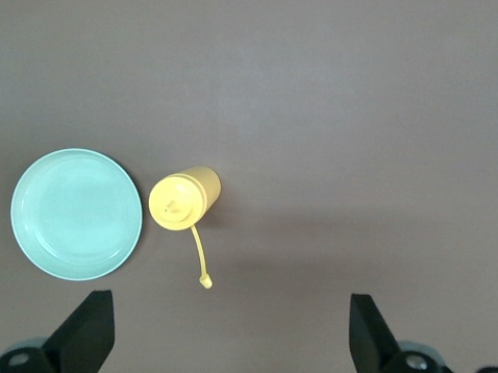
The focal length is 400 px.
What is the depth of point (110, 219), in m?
0.61
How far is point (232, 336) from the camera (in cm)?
62.5
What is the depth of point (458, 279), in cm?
61.5
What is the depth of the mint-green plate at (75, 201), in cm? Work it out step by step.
True size ≈ 19.5 cm
Edges: (10, 214), (141, 214)
Apparent size = 141 - 10 = 131 px
Depth = focal length × true size / apparent size = 400 × 19.5 / 131 = 59.5 cm
